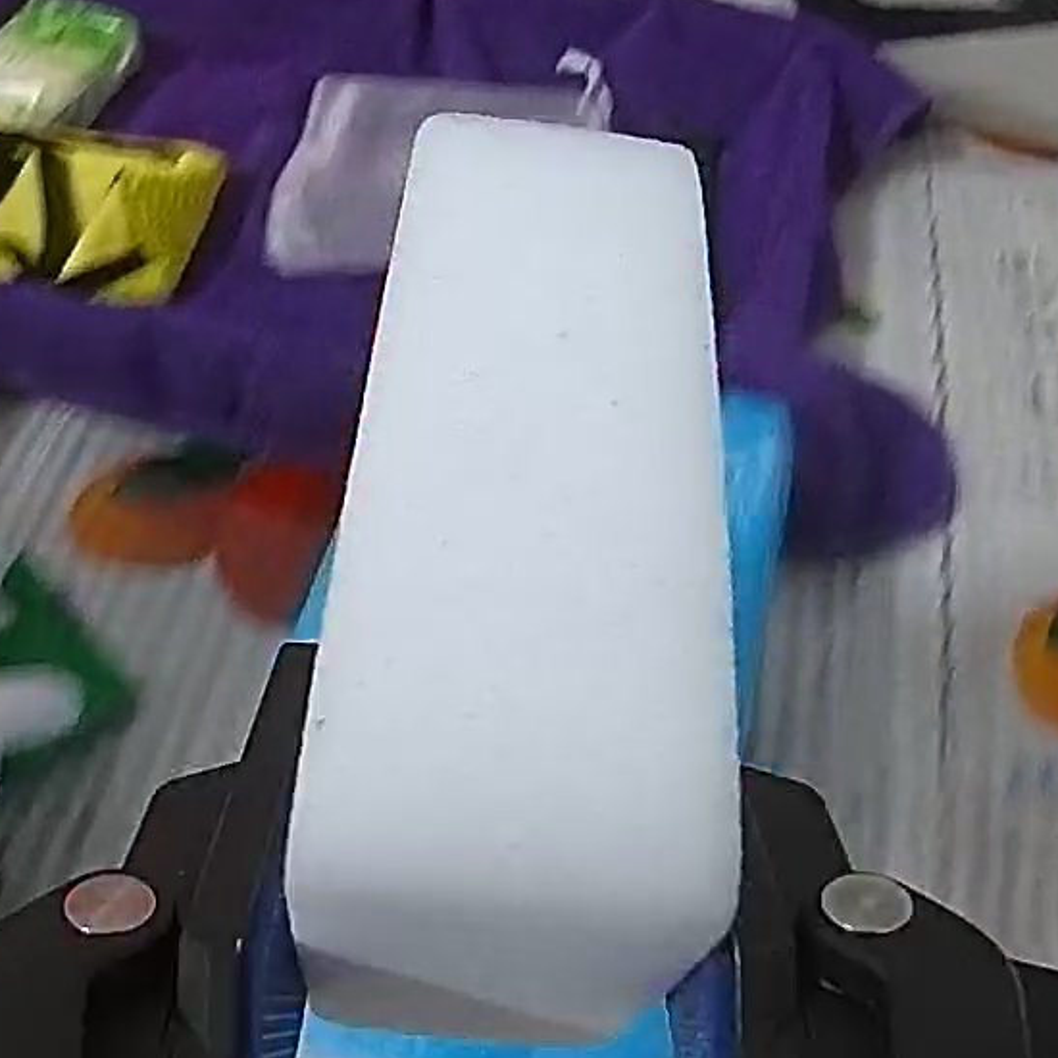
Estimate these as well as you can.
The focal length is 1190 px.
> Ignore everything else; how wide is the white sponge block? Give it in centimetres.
3.2
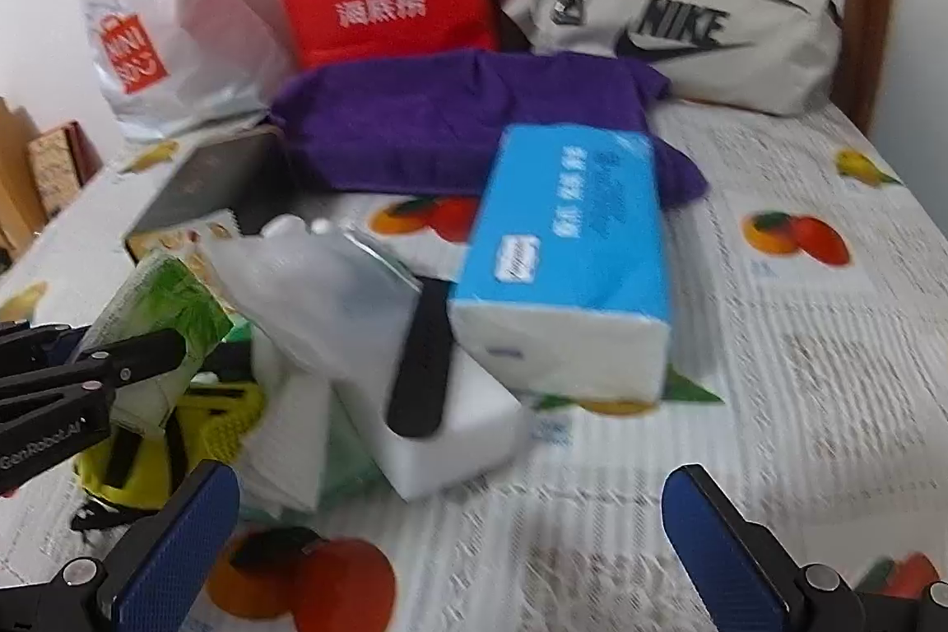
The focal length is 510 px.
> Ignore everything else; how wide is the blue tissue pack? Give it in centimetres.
8.3
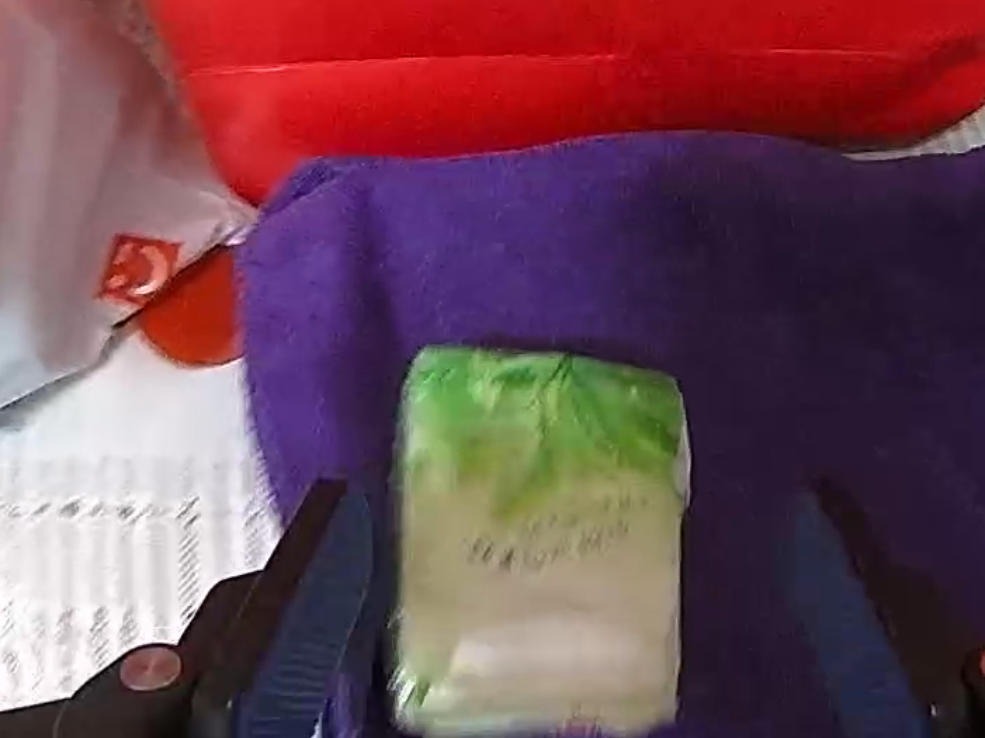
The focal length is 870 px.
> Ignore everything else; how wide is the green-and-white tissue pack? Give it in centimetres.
5.4
